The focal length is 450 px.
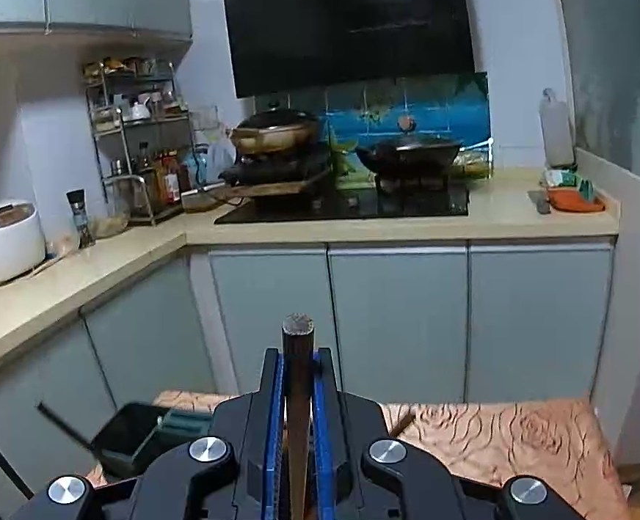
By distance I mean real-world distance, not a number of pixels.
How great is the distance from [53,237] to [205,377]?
667 millimetres

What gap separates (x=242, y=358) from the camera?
4.594 feet

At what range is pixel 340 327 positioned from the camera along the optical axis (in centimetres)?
124.6

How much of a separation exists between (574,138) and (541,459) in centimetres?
121.5

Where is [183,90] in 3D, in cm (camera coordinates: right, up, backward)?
(-56.2, 70.4, -172.3)

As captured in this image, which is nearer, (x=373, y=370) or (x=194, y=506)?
(x=194, y=506)

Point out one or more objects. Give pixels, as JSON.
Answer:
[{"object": "holder", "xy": [132, 433]}]

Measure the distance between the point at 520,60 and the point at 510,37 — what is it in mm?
85

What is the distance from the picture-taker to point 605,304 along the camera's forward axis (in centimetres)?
99.2

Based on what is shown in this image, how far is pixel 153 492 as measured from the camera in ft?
0.21

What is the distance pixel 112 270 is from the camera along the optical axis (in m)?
1.02

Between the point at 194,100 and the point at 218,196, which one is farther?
the point at 194,100

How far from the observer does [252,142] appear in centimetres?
132.5

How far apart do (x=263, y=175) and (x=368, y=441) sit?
50.42 inches

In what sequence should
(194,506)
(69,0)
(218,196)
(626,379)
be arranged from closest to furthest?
(194,506) < (626,379) < (69,0) < (218,196)

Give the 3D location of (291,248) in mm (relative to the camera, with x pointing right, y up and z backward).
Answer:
(-77, 29, -1209)

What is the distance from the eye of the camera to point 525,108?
138.5 cm

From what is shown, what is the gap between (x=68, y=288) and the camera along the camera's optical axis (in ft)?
3.04
